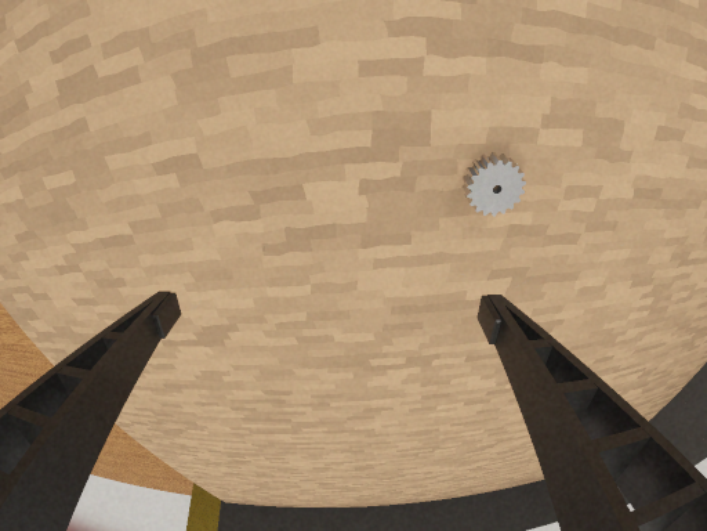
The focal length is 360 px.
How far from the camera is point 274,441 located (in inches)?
17.76

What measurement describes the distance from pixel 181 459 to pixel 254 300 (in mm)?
479

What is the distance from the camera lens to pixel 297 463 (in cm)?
51.6

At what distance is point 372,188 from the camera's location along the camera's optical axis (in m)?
0.21

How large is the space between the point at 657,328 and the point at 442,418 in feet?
0.95

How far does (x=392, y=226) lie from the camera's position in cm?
22.5

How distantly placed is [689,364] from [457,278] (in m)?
0.53

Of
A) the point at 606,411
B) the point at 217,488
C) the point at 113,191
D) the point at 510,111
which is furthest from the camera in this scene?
the point at 217,488

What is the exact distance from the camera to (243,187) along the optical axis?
8.02 inches

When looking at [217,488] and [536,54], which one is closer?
[536,54]

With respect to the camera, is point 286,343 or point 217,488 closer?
point 286,343

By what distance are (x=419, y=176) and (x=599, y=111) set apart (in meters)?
0.12

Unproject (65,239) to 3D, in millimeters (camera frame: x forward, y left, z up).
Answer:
(221, 225, 20)

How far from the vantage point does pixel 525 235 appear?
0.23 meters

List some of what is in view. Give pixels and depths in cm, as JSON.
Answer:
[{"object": "gear", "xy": [493, 184], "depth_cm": 19.3}]

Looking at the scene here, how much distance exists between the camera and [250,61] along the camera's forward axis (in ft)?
0.51

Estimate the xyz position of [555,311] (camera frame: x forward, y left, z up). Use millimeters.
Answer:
(286, -179, -41)

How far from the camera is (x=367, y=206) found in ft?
0.71
